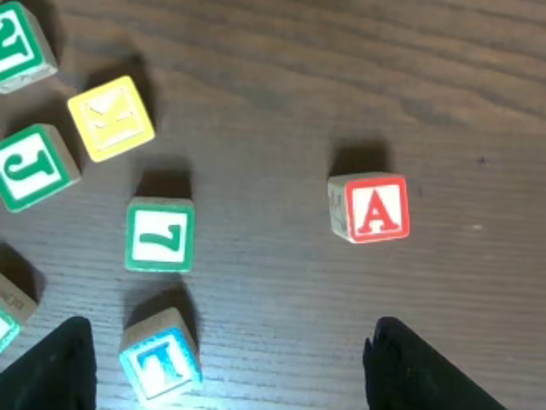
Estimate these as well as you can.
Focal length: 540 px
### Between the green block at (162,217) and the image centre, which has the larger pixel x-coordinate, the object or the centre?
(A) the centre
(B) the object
(A)

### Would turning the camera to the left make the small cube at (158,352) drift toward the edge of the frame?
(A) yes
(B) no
(B)

